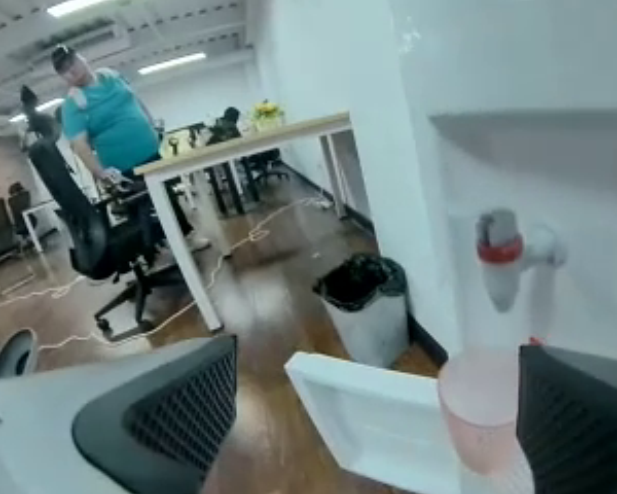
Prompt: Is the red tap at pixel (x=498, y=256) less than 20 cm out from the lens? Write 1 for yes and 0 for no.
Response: 1

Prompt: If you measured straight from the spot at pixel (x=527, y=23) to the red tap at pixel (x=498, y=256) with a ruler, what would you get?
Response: 11.5 cm

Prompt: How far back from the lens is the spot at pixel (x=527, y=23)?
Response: 8.2 cm

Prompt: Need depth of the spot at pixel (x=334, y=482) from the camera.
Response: 69.0 cm

